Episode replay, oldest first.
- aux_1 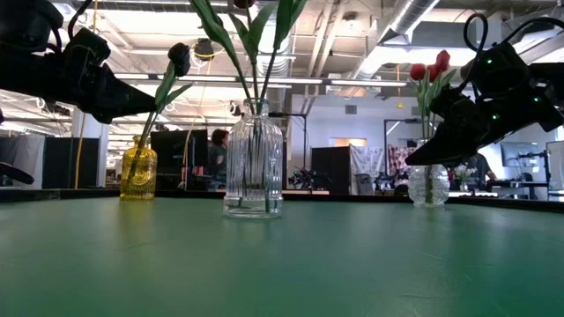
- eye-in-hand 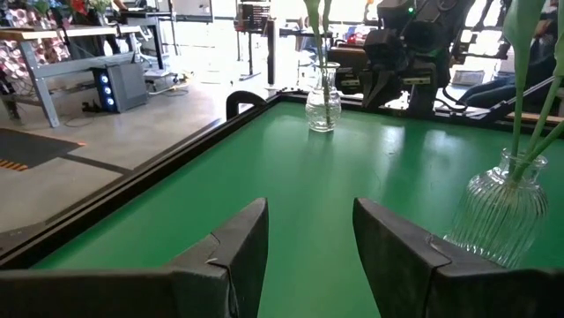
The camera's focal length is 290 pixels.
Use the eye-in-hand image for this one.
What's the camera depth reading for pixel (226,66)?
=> 491.1 cm.
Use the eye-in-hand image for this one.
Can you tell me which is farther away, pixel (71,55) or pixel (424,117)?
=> Pixel (71,55).
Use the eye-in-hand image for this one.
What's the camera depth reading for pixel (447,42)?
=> 57.1 cm.
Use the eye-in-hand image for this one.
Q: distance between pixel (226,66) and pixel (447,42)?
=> 475.2 cm.
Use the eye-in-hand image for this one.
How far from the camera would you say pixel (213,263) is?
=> 6.0 cm.
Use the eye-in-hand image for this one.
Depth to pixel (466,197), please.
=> 26.6 cm.
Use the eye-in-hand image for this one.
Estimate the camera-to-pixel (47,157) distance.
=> 227.4 cm.
